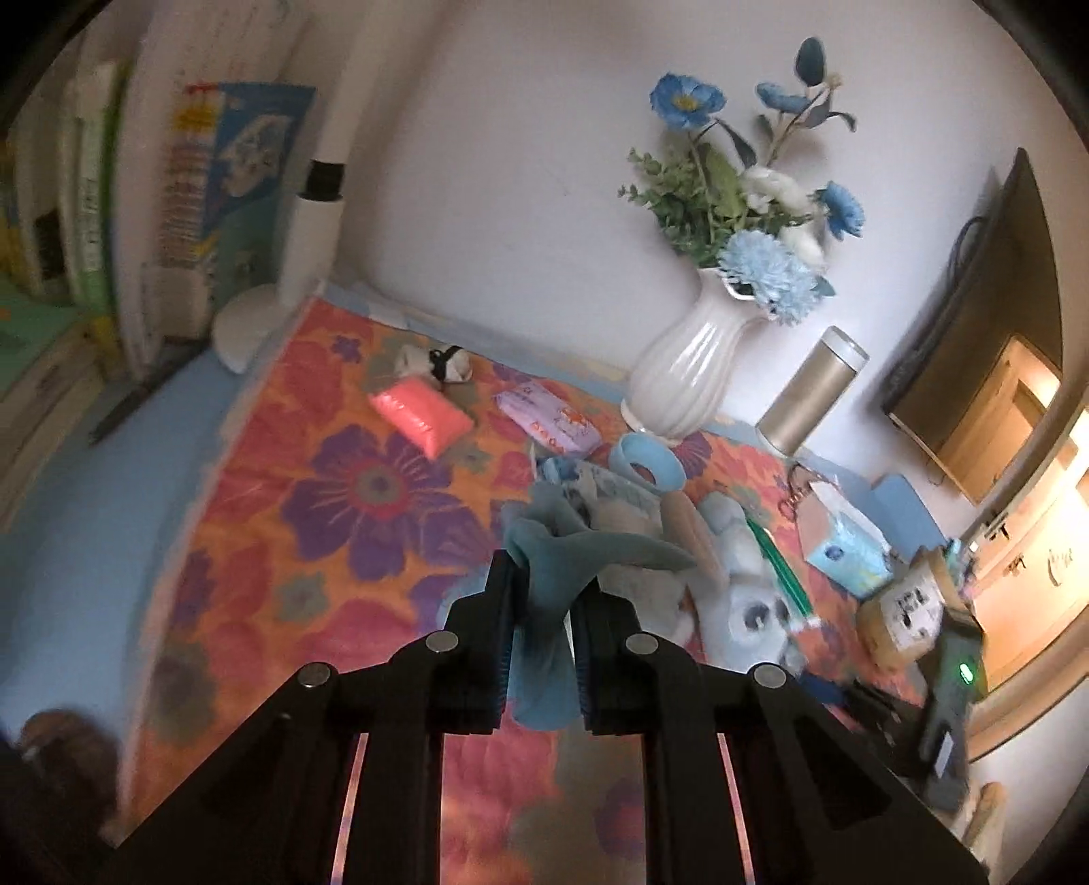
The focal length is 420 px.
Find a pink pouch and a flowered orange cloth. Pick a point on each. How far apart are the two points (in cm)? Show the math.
Pink pouch: pixel (417, 410), depth ≈ 25.8 cm
Flowered orange cloth: pixel (327, 545), depth ≈ 19.0 cm
Difference across the image ≈ 8.1 cm
Depth difference = 25.8 - 19.0 = 6.8 cm
Distance = sqrt(difference across the image^2 + depth difference^2) = sqrt(8.1^2 + 6.8^2) = 10.6 cm
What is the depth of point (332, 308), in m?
0.293
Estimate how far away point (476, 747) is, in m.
0.150
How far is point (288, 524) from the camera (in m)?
0.186
